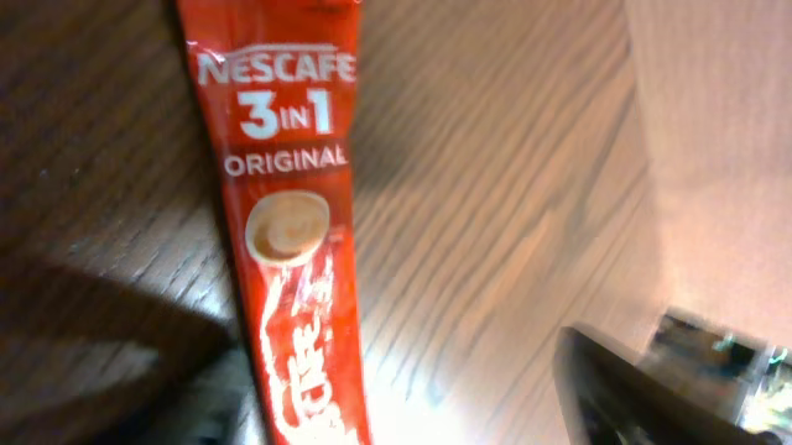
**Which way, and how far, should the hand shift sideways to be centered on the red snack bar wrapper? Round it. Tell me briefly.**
Something like 2 cm left.

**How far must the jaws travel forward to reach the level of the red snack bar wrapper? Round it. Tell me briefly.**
About 1 cm along the axis.

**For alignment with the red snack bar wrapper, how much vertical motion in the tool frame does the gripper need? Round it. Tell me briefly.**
Roughly 7 cm up.

